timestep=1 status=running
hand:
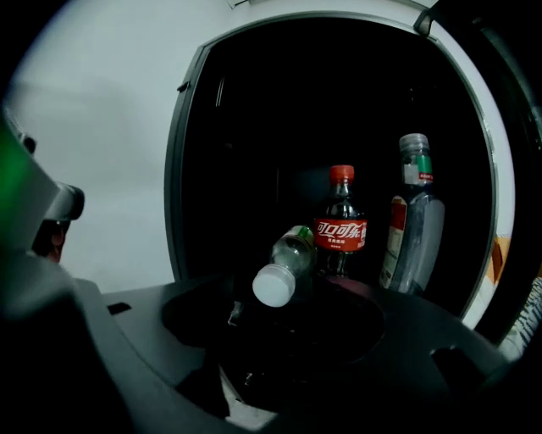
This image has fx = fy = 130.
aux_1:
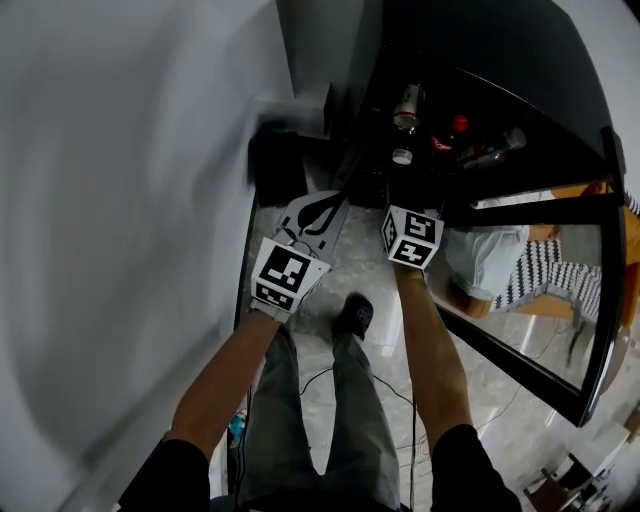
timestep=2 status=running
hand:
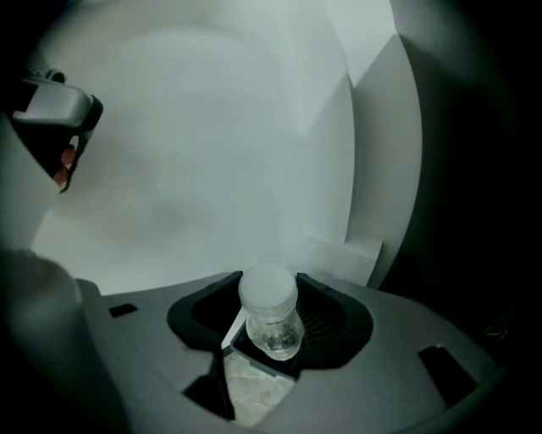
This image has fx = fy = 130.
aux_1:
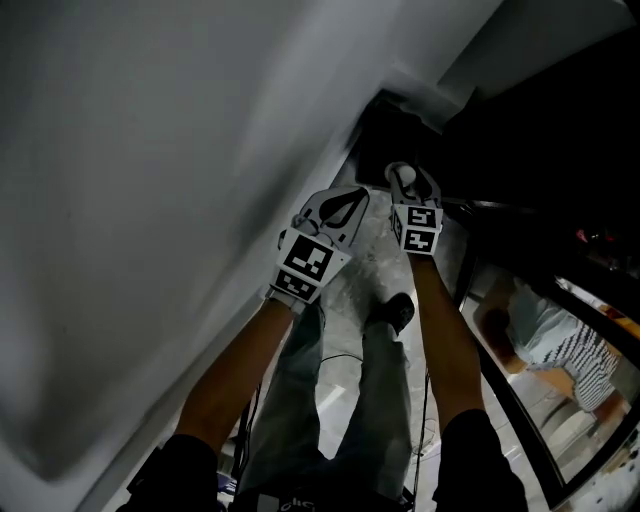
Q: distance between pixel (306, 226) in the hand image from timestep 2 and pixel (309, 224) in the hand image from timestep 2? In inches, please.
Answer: 0.6 inches
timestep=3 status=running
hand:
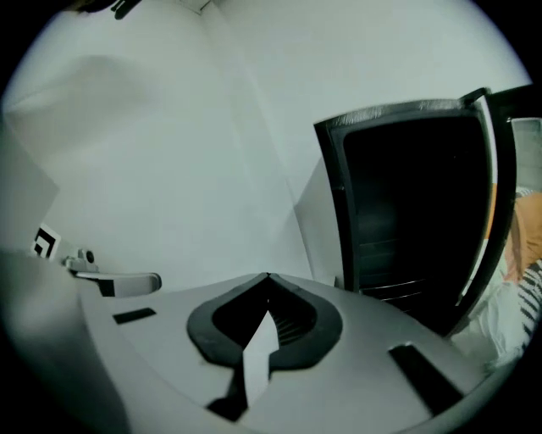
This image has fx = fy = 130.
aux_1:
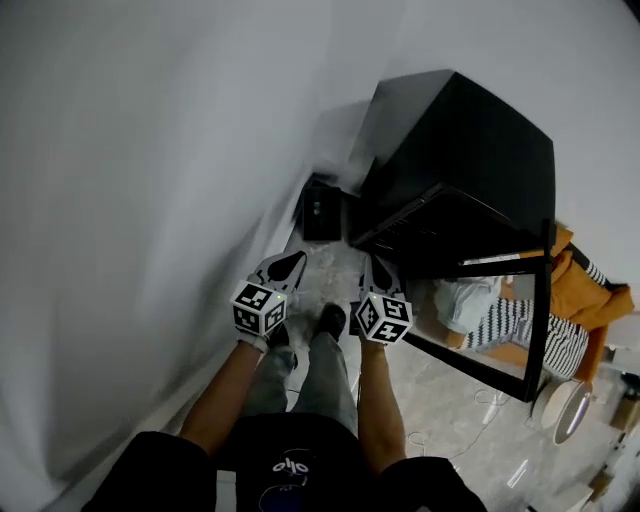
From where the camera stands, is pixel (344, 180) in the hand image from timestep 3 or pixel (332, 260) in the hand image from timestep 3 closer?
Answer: pixel (344, 180) in the hand image from timestep 3
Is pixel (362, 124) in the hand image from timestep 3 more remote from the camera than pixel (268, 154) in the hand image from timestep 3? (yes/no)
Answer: no
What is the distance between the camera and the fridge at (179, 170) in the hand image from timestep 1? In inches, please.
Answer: 4.3 inches
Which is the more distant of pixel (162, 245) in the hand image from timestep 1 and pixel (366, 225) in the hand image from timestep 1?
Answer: pixel (162, 245) in the hand image from timestep 1
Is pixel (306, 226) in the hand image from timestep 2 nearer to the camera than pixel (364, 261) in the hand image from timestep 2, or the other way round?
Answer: pixel (364, 261) in the hand image from timestep 2
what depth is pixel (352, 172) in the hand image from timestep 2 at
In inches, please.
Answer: 11.0 inches
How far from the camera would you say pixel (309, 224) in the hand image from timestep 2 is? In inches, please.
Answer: 16.7 inches
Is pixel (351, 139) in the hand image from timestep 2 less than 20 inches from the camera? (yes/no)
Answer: yes
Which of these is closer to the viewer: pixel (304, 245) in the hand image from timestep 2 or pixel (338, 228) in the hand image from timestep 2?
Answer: pixel (338, 228) in the hand image from timestep 2
